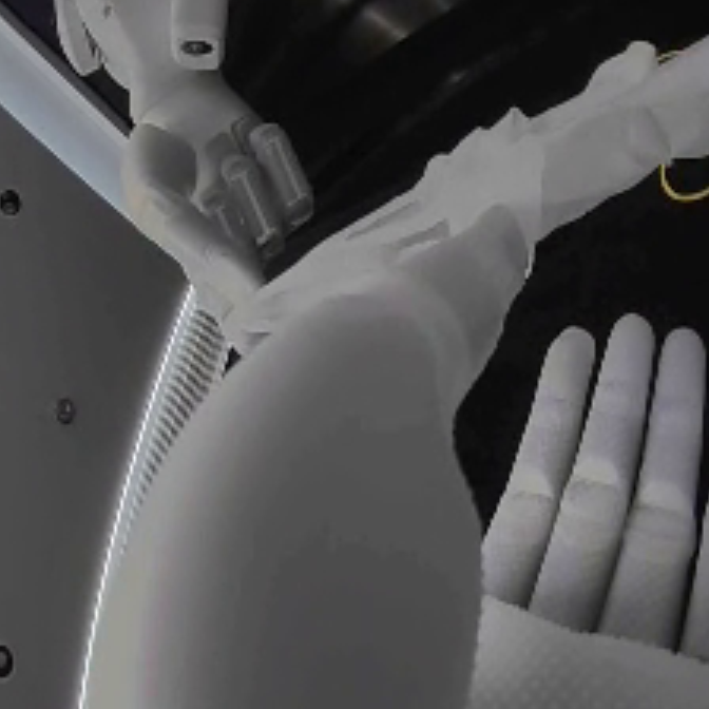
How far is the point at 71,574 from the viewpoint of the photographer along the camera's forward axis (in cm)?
100.7

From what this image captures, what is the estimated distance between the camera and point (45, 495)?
1005mm

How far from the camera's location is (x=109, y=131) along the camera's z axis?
1.302 metres

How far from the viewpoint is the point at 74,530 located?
104.2 centimetres

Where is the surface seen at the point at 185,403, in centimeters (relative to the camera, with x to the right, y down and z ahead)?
(-55.6, 12.1, 136.6)

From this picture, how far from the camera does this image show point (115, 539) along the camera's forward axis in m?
1.116

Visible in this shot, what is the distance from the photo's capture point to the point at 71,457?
42.47 inches

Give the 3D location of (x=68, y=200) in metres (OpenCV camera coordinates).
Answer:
(-0.895, -0.386, 1.174)

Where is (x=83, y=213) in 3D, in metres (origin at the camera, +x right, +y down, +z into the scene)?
(-0.853, -0.358, 1.208)

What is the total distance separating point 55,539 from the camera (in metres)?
0.998

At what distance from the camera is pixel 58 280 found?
1127mm

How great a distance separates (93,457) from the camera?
112.6 cm
